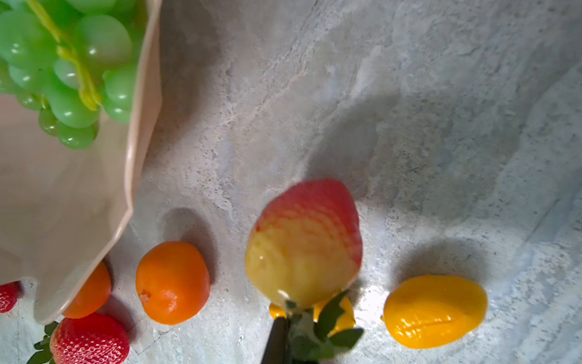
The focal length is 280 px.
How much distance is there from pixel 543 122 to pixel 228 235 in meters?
0.15

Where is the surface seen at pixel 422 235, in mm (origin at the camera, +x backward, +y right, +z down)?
(-123, 56, 21)

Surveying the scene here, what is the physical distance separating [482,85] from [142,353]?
0.26 meters

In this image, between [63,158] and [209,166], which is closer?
[209,166]

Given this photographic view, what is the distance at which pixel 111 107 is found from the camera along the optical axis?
0.378ft

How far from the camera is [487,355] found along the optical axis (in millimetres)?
122

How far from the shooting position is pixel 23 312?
0.911 feet

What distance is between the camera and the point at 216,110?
0.494ft

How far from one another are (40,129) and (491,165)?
262mm

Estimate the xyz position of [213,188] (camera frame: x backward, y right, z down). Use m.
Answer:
(-0.161, -0.043, 0.003)

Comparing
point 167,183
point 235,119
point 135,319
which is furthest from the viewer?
point 135,319

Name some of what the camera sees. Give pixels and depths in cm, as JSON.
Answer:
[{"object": "yellow-and-red strawberry", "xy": [303, 244], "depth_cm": 8.8}]

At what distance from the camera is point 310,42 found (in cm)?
12.5

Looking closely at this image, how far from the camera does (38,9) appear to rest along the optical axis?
3.46 inches

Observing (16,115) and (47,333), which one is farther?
(47,333)

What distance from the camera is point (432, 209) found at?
0.12 meters

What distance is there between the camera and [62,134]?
0.17 m

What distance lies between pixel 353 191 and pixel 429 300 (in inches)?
1.93
